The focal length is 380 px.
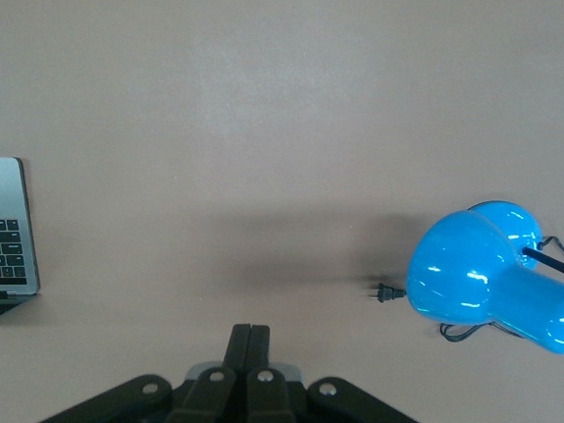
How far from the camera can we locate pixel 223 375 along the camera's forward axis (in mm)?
117

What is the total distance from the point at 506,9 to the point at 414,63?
138mm

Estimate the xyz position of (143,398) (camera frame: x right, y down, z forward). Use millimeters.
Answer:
(-38, 52, 104)

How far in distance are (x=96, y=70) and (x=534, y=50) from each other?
607 mm

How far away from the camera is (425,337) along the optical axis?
59.9 centimetres

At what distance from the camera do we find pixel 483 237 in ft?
1.13

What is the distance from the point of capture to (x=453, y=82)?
527mm

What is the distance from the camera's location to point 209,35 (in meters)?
0.52

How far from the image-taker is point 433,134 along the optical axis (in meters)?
0.54

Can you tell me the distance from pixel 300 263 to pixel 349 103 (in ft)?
0.80

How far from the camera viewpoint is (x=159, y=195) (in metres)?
0.56

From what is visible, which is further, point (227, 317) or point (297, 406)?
point (227, 317)

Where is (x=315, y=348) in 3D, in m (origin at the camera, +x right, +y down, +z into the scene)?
(0.053, 0.218, 0.604)

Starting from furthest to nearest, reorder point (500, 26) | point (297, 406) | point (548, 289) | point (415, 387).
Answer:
point (415, 387) → point (500, 26) → point (548, 289) → point (297, 406)

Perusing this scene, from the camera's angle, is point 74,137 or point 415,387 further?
point 415,387

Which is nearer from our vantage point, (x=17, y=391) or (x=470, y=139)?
(x=470, y=139)

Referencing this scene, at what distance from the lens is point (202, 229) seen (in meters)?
0.57

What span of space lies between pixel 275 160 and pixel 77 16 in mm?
335

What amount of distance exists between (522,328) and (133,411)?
31.1cm

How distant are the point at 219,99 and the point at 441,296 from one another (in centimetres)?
38.1

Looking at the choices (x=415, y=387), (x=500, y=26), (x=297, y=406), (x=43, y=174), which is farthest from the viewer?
(x=415, y=387)

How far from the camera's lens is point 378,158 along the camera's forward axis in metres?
0.55

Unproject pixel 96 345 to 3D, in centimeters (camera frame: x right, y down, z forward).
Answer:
(-29.9, 21.6, 60.4)
